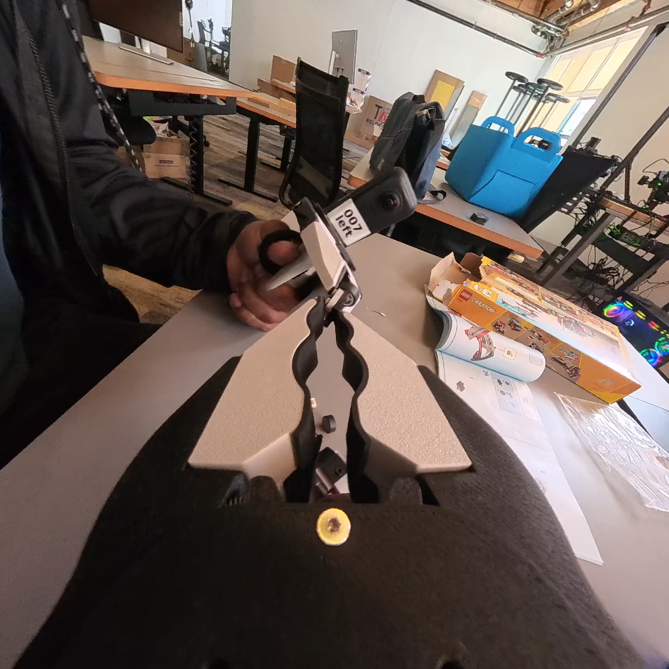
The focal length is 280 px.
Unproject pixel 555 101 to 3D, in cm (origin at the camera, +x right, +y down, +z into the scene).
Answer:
(370.9, -390.2, 470.8)

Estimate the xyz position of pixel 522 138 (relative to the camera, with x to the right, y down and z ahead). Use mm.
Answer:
(738, -769, 1104)

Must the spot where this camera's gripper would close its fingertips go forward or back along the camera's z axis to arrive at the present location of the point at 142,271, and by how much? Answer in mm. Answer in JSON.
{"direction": "forward", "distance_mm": 164}

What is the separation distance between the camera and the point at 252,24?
16.160 ft

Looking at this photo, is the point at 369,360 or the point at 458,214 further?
the point at 458,214

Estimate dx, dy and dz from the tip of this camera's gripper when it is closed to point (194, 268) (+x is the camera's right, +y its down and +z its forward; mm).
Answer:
(-151, -58, 154)

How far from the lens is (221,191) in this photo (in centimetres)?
246.9

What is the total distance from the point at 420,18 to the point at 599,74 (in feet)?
9.75

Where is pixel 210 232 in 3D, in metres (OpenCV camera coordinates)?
(-0.130, -0.107, 0.294)

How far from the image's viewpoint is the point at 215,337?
27.7 centimetres

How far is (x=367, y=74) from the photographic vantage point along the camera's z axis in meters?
4.75

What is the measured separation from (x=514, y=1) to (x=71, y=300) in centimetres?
788.6

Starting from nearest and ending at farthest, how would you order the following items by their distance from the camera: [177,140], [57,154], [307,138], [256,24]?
[57,154], [307,138], [177,140], [256,24]

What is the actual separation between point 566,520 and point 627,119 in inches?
205.16

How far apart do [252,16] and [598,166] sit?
261.04 inches

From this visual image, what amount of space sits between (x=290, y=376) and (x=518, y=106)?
716.9 centimetres

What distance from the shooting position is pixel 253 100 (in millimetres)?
2297

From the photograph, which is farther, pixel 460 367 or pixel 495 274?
pixel 495 274

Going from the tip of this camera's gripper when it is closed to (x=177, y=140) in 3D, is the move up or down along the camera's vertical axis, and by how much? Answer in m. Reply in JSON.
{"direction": "up", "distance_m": 1.498}

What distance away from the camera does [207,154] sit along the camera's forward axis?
10.103 feet

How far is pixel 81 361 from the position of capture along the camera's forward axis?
0.935ft

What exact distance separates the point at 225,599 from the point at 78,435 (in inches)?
8.21

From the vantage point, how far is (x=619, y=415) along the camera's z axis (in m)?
0.38

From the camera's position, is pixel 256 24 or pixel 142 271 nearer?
pixel 142 271

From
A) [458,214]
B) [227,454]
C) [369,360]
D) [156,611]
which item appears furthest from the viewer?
[458,214]

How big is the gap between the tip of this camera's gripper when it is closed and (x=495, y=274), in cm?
46.8

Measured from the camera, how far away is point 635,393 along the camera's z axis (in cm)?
44.3
